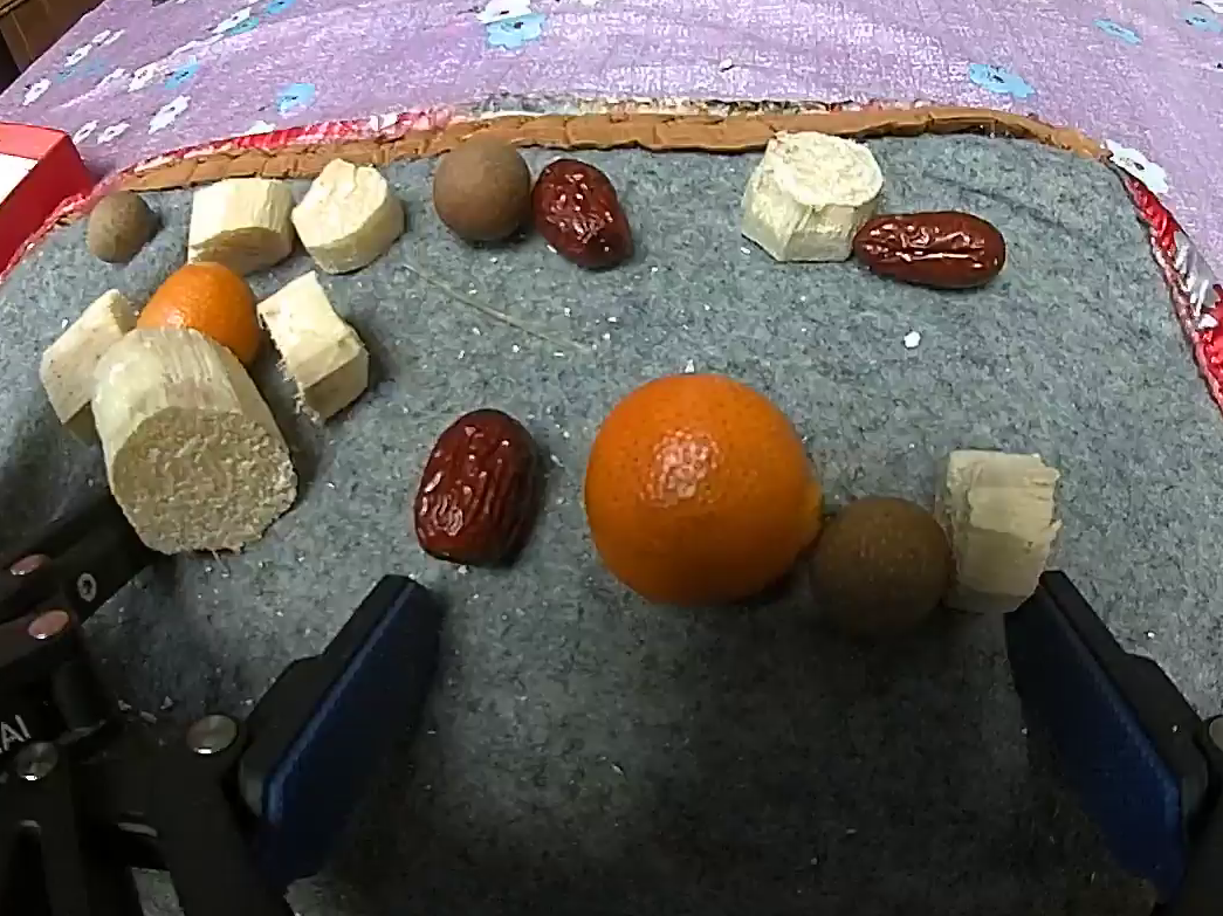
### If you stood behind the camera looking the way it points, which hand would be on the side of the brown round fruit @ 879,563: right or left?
right

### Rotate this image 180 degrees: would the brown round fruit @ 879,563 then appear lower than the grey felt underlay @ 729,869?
yes

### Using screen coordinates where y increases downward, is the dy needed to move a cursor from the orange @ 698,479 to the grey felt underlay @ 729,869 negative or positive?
positive

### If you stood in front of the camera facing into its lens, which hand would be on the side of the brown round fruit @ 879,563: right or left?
left

